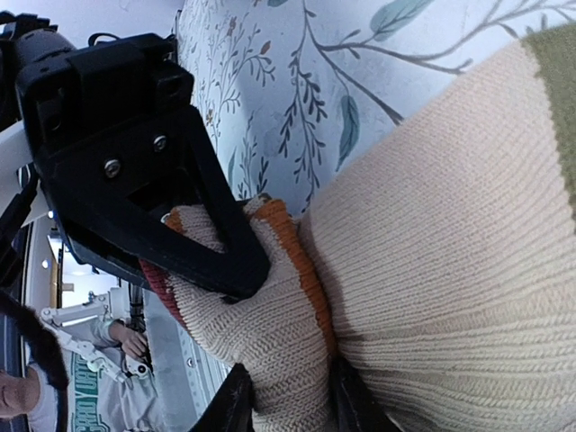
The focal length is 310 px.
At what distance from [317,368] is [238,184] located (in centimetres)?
12.2

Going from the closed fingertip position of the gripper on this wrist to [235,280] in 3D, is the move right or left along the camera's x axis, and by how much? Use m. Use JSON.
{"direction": "left", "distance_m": 0.018}

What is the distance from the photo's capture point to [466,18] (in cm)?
6.1

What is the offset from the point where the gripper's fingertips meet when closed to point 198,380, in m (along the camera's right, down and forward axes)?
(-0.085, 0.100, 0.152)

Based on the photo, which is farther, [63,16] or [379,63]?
[63,16]

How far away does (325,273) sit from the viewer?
0.098 metres

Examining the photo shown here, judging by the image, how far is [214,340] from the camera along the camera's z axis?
0.085m

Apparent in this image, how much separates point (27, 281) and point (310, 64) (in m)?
4.137

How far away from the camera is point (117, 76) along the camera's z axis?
87 millimetres

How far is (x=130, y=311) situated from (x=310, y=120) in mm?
968

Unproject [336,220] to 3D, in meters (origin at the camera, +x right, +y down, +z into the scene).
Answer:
(0.015, 0.002, 0.097)

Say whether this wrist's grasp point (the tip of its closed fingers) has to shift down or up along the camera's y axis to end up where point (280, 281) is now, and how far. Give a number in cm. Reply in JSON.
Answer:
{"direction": "up", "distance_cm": 3.1}

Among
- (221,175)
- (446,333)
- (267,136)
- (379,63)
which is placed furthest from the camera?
(267,136)

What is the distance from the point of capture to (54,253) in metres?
3.100

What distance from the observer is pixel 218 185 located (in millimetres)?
108

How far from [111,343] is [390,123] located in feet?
3.530

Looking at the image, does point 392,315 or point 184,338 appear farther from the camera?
point 184,338

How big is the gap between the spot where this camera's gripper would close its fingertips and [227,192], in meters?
0.066

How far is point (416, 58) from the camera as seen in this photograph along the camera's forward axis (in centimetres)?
7.7

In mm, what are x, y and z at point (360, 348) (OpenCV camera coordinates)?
(21, 41, 85)

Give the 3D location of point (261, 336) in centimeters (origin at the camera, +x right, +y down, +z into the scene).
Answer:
(-0.8, 3.5, 8.2)

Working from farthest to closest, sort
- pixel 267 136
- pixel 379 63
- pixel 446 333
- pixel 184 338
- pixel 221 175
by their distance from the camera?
pixel 184 338 → pixel 267 136 → pixel 221 175 → pixel 379 63 → pixel 446 333

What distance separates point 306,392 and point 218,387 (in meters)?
0.170

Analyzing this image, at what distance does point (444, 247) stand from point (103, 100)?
0.376 feet

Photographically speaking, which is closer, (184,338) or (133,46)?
(133,46)

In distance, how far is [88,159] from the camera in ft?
0.281

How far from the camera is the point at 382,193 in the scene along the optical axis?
83mm
